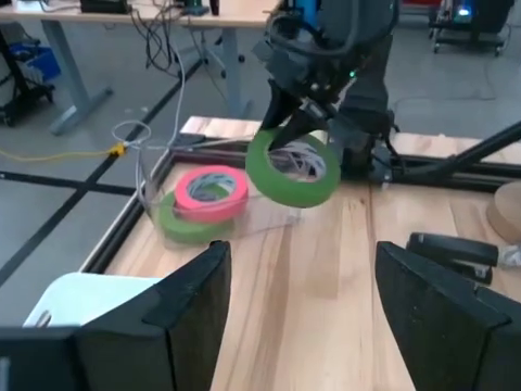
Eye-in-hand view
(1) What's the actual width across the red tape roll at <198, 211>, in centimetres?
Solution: Probably around 11.7 centimetres.
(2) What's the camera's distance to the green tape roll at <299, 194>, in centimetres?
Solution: The green tape roll at <299, 194> sits about 40.4 centimetres away.
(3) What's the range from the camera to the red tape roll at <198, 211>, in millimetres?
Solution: Depth: 539 millimetres.
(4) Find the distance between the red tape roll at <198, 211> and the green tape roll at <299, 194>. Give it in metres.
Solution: About 0.200 metres apart.
